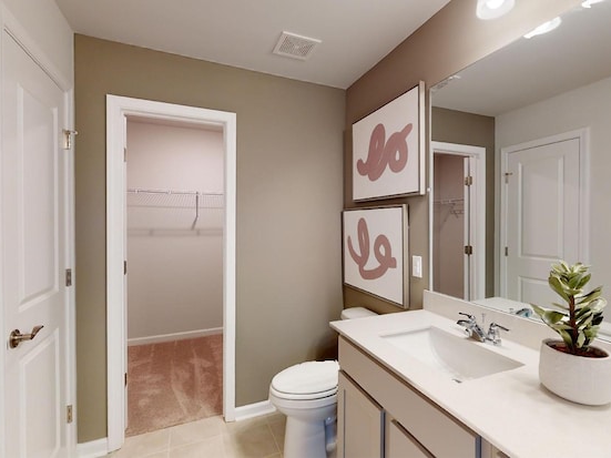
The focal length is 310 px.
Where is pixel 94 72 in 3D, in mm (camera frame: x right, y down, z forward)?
(-1225, -914, 1928)

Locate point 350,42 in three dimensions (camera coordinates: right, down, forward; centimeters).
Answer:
(28, -111, 186)

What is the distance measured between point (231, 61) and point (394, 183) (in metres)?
1.36

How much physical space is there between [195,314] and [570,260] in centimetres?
360

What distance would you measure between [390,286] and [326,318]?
73 centimetres

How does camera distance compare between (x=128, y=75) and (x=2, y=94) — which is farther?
(x=128, y=75)

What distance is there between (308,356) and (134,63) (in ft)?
7.51

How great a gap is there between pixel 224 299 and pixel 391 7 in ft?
6.50

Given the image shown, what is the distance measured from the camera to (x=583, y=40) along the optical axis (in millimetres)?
1020

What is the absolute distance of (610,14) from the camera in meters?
0.95

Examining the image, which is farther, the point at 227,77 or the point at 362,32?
the point at 227,77

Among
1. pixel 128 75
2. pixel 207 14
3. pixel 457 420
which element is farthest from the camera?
pixel 128 75

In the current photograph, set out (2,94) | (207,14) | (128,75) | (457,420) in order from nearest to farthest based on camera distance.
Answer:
(457,420)
(2,94)
(207,14)
(128,75)

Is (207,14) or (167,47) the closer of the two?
(207,14)

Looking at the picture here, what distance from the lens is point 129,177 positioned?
3.52 metres

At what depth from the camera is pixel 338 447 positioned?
56.9 inches

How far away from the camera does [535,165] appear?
1194mm

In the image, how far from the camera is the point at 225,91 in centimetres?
219

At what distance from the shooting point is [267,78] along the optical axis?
89.7 inches

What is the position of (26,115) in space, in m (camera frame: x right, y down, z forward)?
(-1.14, -0.46, 1.37)

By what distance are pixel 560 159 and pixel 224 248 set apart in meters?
1.89

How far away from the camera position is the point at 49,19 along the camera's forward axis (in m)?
1.56

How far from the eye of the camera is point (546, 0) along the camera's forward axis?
1.10 meters
